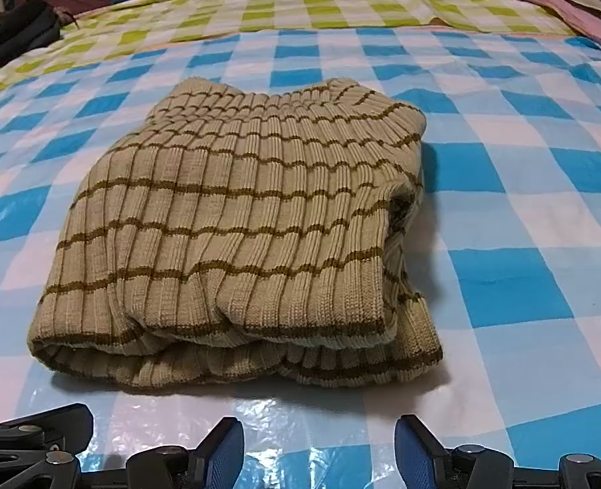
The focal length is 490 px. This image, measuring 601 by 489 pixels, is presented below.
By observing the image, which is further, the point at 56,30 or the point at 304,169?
the point at 56,30

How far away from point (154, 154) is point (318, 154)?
8.4 centimetres

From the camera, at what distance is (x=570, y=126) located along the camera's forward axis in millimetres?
381

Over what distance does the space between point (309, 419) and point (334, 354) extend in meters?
0.029

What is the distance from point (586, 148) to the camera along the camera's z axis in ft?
1.155

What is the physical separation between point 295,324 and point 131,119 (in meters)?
0.363

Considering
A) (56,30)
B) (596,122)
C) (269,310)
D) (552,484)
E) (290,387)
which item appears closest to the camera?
(552,484)

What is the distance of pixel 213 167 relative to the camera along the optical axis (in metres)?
0.244

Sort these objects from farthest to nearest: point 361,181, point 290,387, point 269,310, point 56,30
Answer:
point 56,30
point 361,181
point 290,387
point 269,310

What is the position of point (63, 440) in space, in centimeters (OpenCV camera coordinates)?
(-7.3, 5.7, 12.9)

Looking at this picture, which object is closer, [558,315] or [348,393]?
[348,393]

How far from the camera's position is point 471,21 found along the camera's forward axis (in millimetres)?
752

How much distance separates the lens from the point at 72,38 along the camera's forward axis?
961 millimetres

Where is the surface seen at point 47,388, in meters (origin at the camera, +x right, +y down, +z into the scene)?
(-0.125, 0.067, 0.214)

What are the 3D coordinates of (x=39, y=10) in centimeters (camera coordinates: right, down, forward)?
(-62.7, -58.2, 98.7)

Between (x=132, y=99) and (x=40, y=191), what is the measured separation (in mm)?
197

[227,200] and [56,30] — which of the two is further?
[56,30]

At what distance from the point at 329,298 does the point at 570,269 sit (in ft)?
0.517

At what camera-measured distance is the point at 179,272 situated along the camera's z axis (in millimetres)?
205

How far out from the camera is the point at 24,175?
0.392m

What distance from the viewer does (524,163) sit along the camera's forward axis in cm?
33.3

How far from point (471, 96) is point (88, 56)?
63.4 centimetres

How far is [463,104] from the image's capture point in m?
0.408
